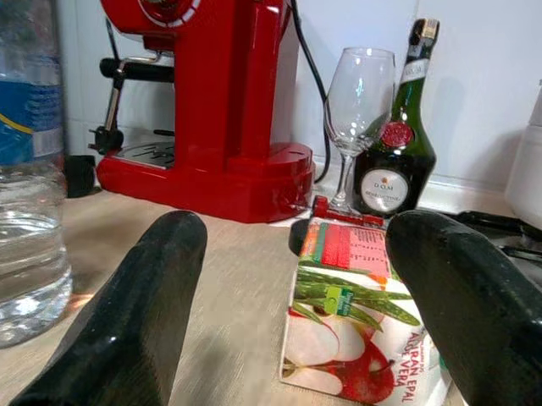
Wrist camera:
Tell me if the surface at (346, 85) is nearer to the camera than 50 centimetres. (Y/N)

Y

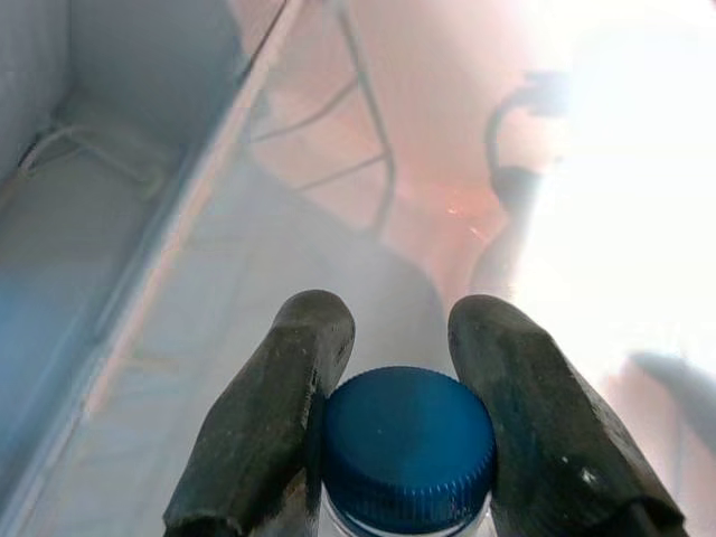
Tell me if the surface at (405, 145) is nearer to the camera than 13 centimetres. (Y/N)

N

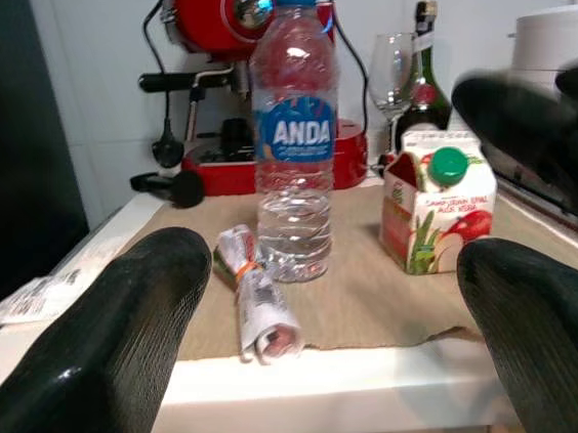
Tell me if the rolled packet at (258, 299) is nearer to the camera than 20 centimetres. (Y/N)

N

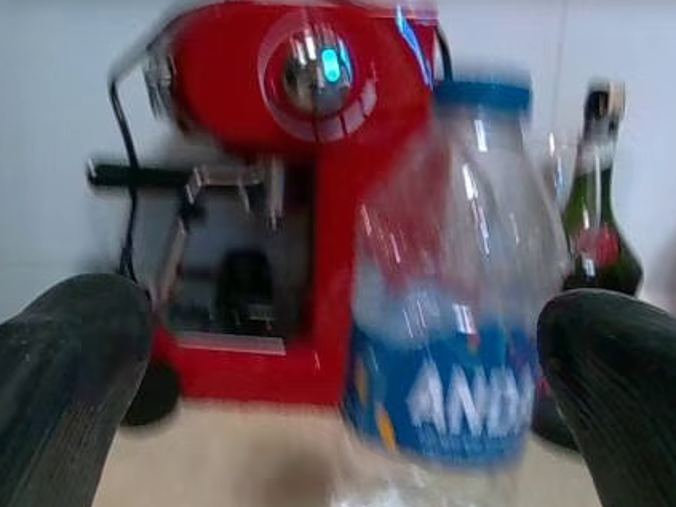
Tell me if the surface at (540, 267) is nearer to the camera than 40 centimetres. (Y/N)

Y

